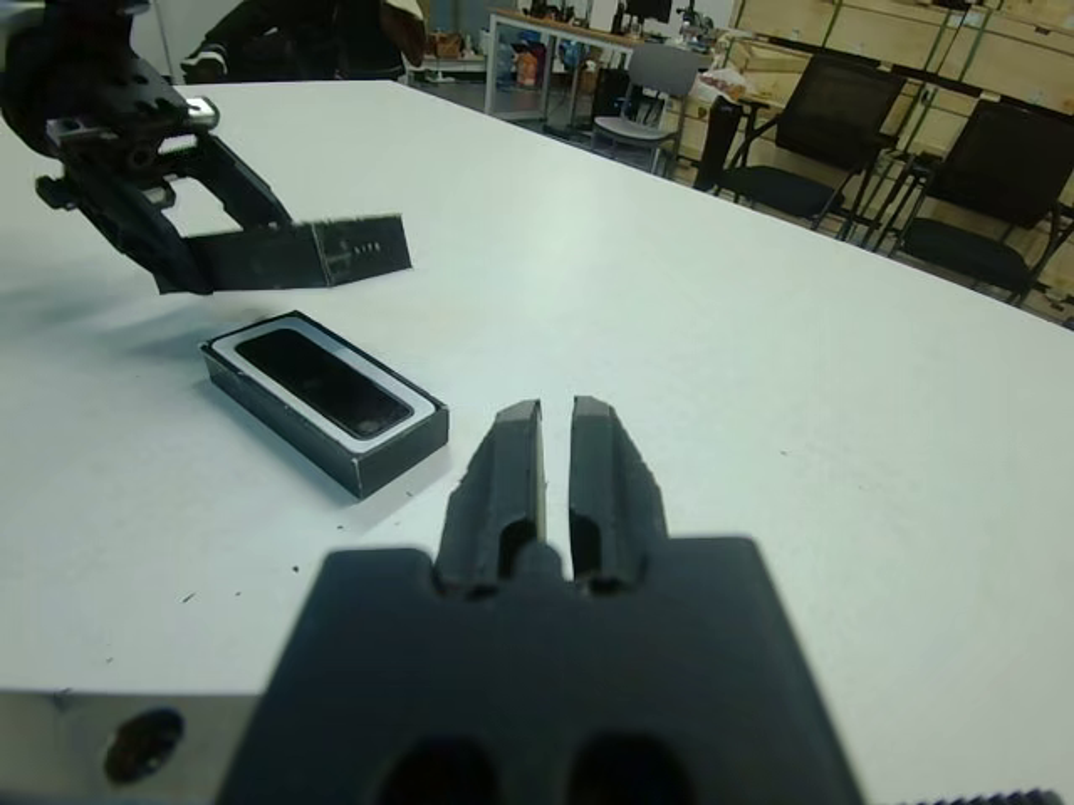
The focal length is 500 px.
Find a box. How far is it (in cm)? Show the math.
Location: (348, 411)
Edge pixels: (287, 440), (359, 349)
Size in the image = sqrt((359 - 287)**2 + (440 - 349)**2) = 116 px
Physical size ~ 5.2 cm
Depth = focal length * physical size / size in the image = 500 * 5.2 / 116 = 22.4 cm
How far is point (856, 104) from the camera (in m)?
2.147
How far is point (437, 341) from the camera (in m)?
0.291
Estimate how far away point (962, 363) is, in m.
0.375
